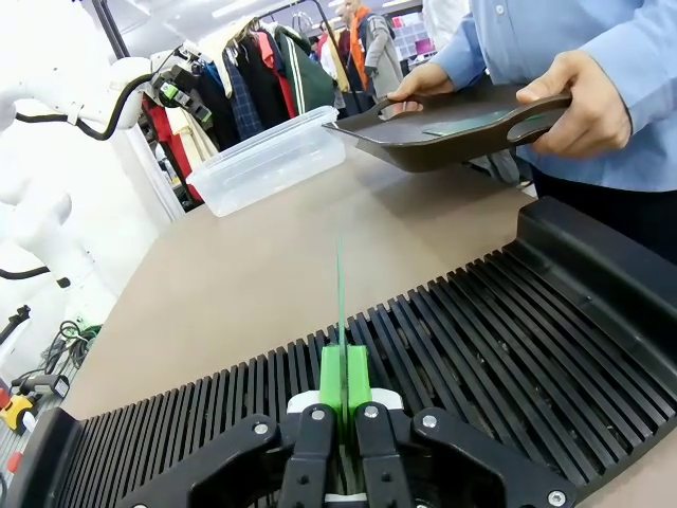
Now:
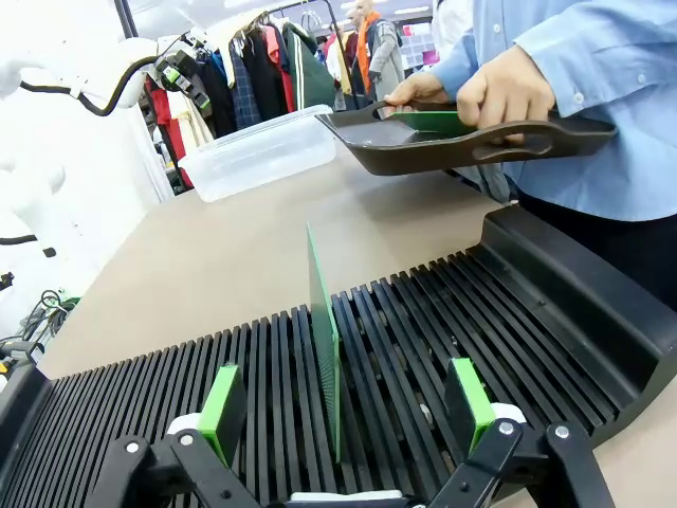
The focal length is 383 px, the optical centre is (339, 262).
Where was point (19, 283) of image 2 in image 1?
[35, 315]
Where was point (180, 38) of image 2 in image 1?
[173, 53]
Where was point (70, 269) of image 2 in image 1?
[86, 297]
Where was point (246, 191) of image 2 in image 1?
[259, 201]
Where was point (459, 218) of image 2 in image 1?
[486, 212]
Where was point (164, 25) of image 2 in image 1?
[154, 42]
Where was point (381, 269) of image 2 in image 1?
[416, 274]
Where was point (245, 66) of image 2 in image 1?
[241, 74]
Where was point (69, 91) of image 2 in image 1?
[66, 118]
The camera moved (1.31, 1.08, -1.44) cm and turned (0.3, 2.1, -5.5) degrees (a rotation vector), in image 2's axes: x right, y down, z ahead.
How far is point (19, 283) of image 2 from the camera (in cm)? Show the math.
Match in image 1: (35, 315)
Lens distortion: too large to triangulate
Depth by eye ≈ 105.9 cm
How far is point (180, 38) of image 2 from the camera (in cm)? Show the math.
Match in image 1: (173, 53)
Lens distortion: too large to triangulate
Depth by eye ≈ 70.7 cm
